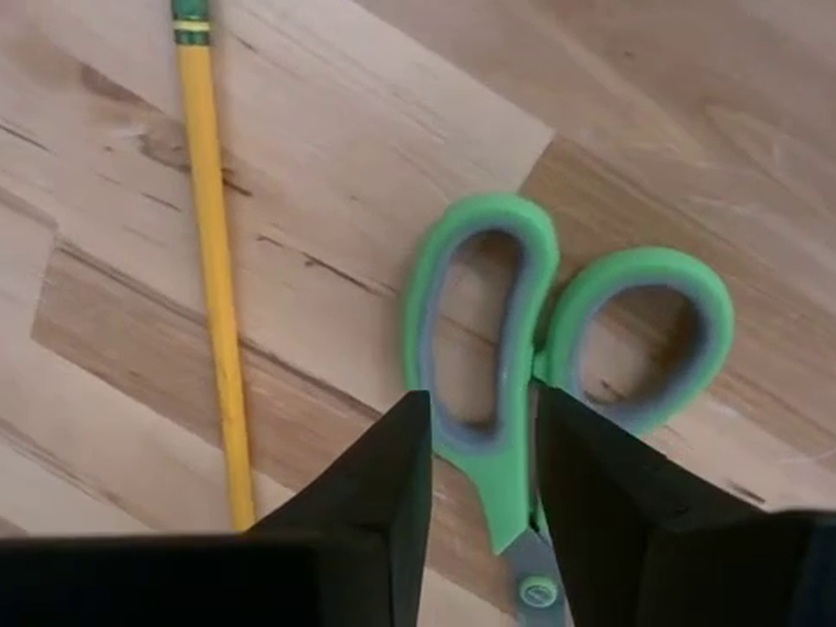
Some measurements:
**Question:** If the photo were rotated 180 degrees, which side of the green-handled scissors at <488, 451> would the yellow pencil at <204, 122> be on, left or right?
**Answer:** right

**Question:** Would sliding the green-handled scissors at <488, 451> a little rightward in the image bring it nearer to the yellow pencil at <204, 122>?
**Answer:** no

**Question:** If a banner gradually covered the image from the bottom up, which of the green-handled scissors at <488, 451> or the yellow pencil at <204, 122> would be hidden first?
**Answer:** the green-handled scissors

